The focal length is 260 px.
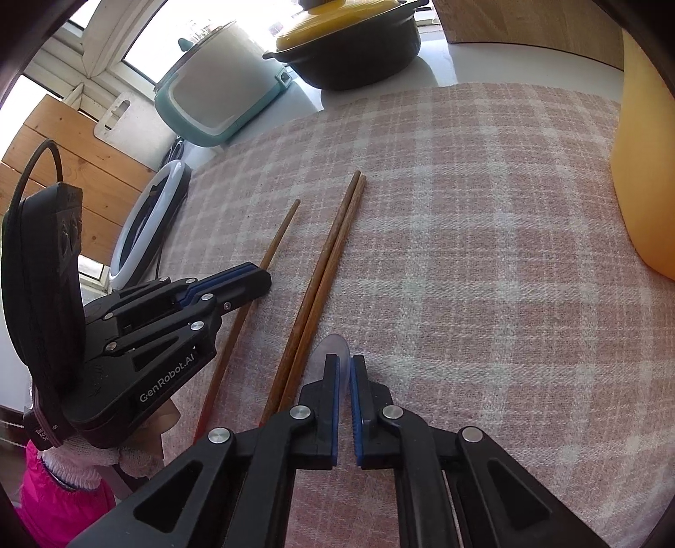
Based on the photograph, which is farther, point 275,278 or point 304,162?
point 304,162

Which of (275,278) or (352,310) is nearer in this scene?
(352,310)

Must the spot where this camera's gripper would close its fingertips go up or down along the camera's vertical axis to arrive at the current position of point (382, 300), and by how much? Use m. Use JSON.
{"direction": "up", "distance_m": 0.033}

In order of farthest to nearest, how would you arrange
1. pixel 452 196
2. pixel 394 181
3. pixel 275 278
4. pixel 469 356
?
pixel 275 278
pixel 394 181
pixel 452 196
pixel 469 356

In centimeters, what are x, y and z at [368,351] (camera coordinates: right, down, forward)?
(1.5, 3.0, 13.0)

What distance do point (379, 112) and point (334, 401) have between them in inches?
8.51

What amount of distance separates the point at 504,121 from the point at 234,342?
0.254 meters

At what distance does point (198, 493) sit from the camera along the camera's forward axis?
0.041 m

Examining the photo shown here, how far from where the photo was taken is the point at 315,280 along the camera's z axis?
0.153m

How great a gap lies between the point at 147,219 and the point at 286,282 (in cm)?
37.7

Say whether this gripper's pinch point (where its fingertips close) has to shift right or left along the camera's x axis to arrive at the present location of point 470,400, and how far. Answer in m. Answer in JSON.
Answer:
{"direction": "right", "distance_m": 0.058}

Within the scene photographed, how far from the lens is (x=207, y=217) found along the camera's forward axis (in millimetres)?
249

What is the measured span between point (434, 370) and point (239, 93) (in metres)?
0.379

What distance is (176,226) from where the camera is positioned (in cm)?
28.8

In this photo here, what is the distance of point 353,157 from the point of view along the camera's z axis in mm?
175

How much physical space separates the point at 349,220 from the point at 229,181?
0.179 metres

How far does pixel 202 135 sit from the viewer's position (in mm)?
259

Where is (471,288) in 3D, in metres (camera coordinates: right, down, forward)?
(0.064, -0.002, 0.114)

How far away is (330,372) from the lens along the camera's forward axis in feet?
0.344

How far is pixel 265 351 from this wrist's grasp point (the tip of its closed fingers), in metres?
0.058

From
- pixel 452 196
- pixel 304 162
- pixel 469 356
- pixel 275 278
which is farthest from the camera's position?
pixel 304 162

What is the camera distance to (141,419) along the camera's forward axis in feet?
0.233

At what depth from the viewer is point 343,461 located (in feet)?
0.382

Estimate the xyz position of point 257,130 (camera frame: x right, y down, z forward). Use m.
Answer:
(-0.104, -0.205, 0.269)

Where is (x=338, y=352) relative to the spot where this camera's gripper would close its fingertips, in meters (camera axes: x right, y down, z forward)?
(-0.002, -0.005, 0.005)

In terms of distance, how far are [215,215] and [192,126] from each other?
142 mm

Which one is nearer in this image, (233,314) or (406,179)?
(406,179)
